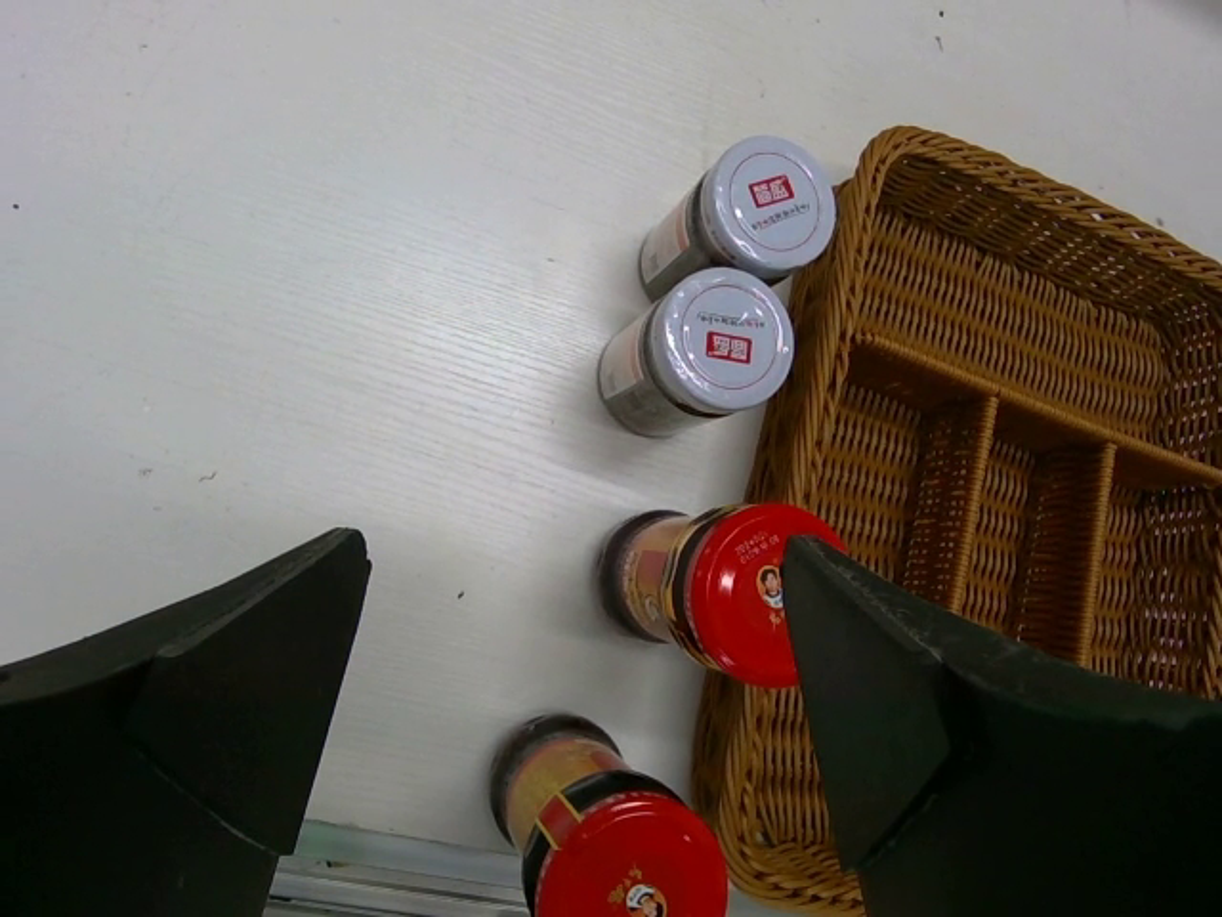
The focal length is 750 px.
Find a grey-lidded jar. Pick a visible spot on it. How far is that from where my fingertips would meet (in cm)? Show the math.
Where the fingertips would meet: pixel (569, 550), depth ≈ 14.9 cm
Grey-lidded jar: pixel (757, 214), depth ≈ 32.1 cm
Ahead = object depth - fingertip depth = 32.1 - 14.9 = 17.2 cm
Right of the fingertips ≈ 7.4 cm
Down from the fingertips ≈ -12.4 cm
Straight-line distance = sqrt(ahead^2 + right^2 + down^2) = sqrt(17.2^2 + 7.4^2 + (-12.4)^2) = 22.5 cm
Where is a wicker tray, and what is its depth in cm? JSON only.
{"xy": [995, 415], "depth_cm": 41.9}
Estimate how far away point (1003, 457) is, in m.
0.454
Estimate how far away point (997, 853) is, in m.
0.069
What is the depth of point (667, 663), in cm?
39.1
